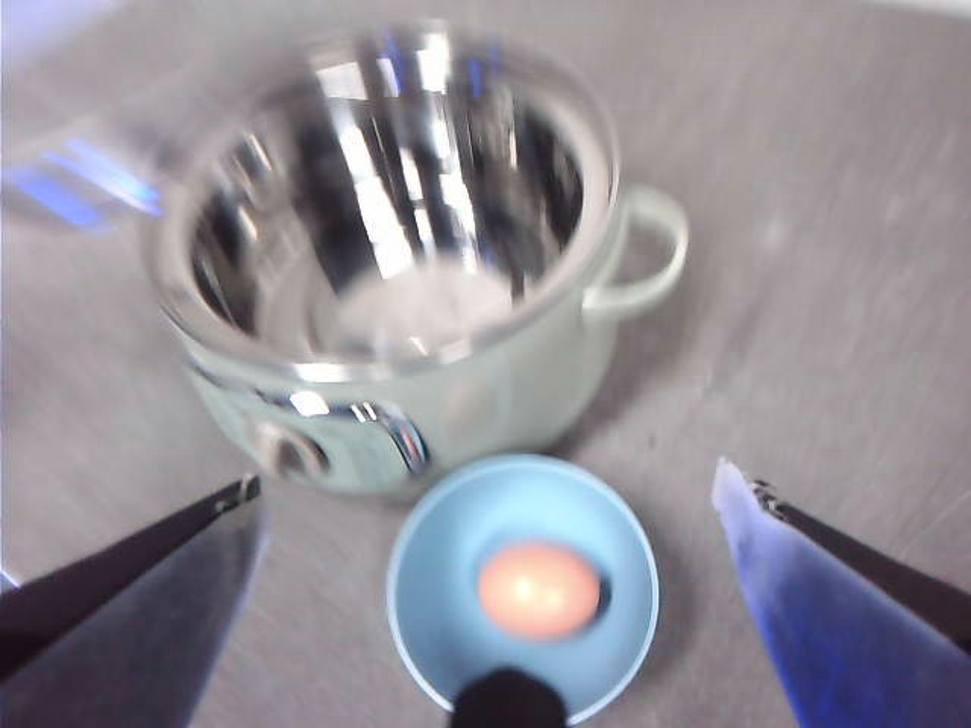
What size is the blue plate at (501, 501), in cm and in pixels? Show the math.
Actual size ≈ 12.1 cm
Edge pixels: (388, 570), (658, 602)
Size in the image = sqrt((658 - 388)^2 + (602 - 570)^2) = 272 px
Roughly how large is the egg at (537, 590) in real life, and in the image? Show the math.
Actual size ≈ 5.8 cm
Edge pixels: (478, 590), (600, 590)
Size in the image = 600 - 478 = 122 px
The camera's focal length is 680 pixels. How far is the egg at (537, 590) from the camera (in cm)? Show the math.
Depth = focal length * actual size / size in the image = 680 * 5.8 / 122 = 32.3 cm
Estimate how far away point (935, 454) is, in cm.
38.1
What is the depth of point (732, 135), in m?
0.554
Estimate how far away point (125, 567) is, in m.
0.091
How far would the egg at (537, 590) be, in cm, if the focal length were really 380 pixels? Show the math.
Depth = focal length * actual size / size in the image = 380 * 5.8 / 122 = 18.1 cm
